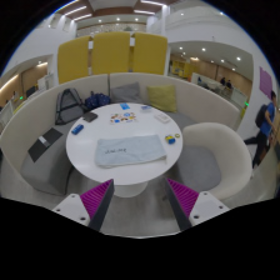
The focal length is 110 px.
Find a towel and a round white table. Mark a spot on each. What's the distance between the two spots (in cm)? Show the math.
Towel: at (130, 150), depth ≈ 58.8 cm
Round white table: at (88, 156), depth ≈ 54.5 cm
Difference in the image plane ≈ 23.5 cm
Depth difference = 58.8 - 54.5 = 4.3 cm
Distance = √(difference in the image plane² + depth difference²) = √(23.5² + 4.3²) = 23.9 cm
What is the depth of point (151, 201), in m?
1.01
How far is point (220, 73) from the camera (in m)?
5.05
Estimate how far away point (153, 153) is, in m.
0.58
